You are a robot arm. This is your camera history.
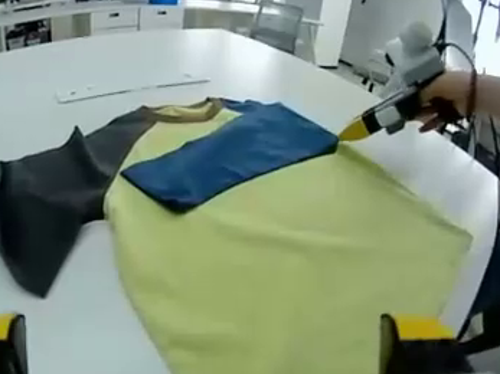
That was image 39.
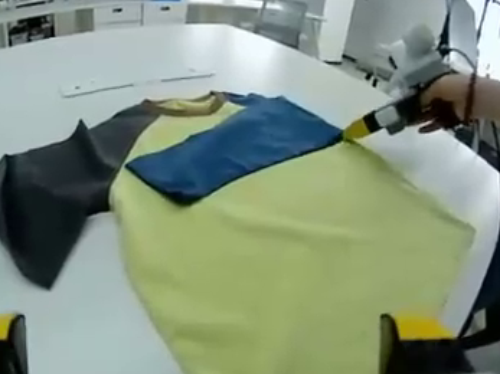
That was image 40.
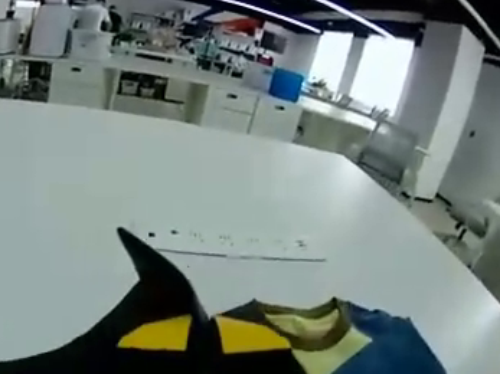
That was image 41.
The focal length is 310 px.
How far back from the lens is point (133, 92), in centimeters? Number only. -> 442.2
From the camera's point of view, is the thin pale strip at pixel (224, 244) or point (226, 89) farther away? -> point (226, 89)
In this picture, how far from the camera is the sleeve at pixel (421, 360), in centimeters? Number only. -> 29.3
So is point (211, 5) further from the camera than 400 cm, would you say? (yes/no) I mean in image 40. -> No
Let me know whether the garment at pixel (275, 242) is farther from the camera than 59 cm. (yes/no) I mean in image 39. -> No
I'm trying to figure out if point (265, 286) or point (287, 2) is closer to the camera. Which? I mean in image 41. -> point (265, 286)
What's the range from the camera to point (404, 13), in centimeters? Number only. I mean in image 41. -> 388.7
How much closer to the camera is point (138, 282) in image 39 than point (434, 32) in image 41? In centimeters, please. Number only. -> 315.0
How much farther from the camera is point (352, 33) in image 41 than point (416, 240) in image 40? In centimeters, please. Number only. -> 521.5
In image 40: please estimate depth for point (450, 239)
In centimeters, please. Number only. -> 31.0
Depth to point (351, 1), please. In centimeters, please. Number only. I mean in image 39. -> 378.5
